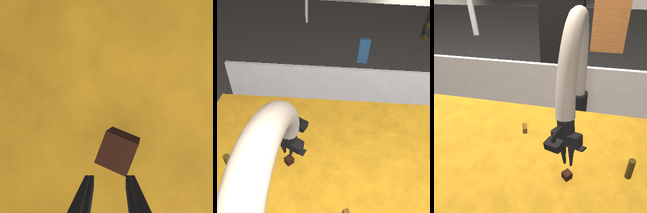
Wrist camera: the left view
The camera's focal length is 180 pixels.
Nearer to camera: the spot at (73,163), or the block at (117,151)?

The block at (117,151)

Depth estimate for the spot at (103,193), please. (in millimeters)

168 millimeters

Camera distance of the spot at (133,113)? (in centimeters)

16.1 centimeters

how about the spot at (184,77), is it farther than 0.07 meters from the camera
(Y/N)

Y

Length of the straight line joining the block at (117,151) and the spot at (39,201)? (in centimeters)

10.5 centimeters

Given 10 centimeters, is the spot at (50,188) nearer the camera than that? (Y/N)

N

